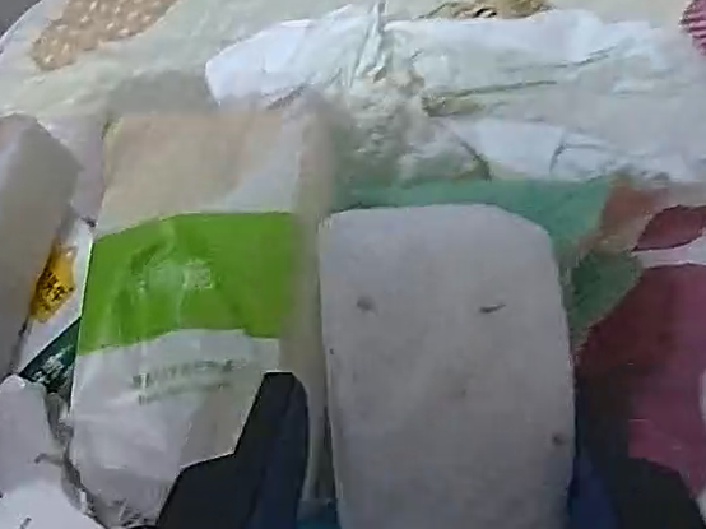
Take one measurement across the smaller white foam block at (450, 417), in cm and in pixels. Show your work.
True size ≈ 3.4 cm
Endpoints: (329, 426), (573, 409)
Apparent size = √((573 − 329)² + (426 − 409)²) = 245 px
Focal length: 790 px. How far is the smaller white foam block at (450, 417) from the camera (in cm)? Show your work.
Depth = focal length × true size / apparent size = 790 × 3.4 / 245 = 11.0 cm
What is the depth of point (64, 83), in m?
0.35
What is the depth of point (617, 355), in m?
0.18
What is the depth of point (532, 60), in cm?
23.8
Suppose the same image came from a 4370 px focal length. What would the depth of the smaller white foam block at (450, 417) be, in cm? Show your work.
Depth = focal length × true size / apparent size = 4370 × 3.4 / 245 = 60.6 cm
